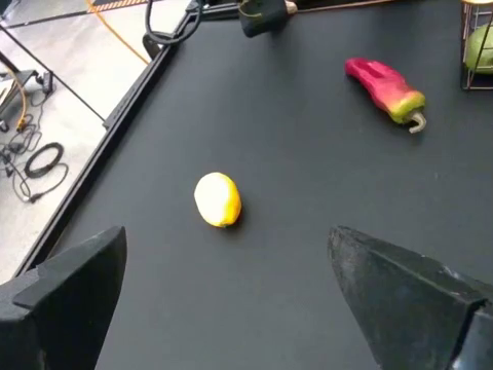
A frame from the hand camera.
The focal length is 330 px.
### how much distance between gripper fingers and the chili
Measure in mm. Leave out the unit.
345

